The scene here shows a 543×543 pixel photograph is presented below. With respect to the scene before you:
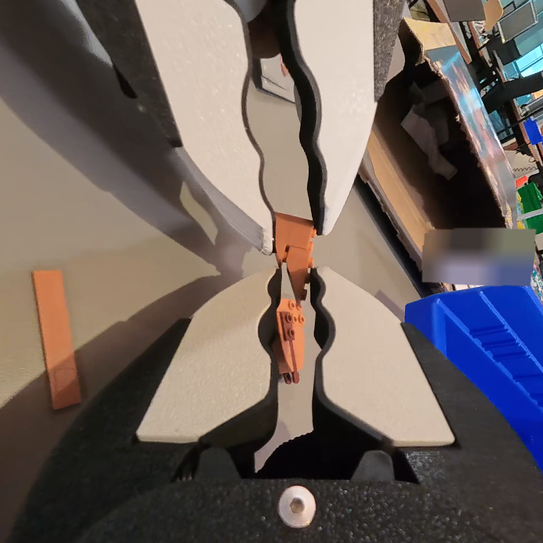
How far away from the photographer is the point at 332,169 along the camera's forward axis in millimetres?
121

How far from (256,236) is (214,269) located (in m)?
0.04

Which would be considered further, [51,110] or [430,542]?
[51,110]

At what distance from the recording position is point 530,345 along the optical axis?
0.743 ft

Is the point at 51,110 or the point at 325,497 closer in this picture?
the point at 325,497

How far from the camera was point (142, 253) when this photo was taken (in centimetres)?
14.5

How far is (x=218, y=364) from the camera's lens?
80 millimetres

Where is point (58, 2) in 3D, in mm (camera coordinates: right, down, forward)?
(-96, -123, 161)

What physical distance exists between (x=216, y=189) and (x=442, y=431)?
9.9cm

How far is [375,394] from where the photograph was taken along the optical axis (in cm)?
7.0

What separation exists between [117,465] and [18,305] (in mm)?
82

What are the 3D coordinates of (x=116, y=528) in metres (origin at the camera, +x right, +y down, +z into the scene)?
(-0.023, 0.039, 0.047)

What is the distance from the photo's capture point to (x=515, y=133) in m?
3.37

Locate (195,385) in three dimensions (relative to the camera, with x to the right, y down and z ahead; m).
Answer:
(-0.018, 0.027, 0.074)

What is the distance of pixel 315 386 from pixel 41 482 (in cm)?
5.5

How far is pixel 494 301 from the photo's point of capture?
20.1 centimetres

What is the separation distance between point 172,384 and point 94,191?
103 mm

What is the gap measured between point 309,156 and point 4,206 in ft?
0.36

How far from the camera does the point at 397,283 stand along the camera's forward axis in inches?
11.36

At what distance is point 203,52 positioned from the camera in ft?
0.31
